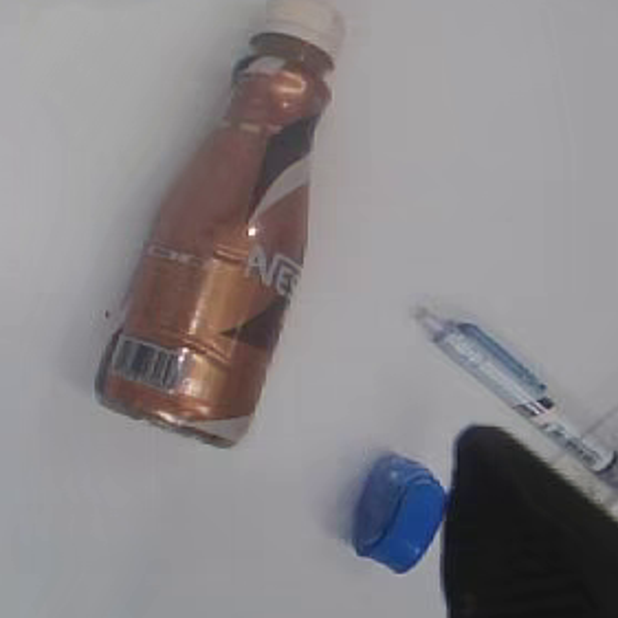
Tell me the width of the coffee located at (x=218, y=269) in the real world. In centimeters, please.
The coffee located at (x=218, y=269): about 5.2 centimeters.
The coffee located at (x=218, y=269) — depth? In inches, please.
Its depth is about 14.4 inches.
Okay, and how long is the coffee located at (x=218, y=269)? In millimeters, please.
160 millimeters.
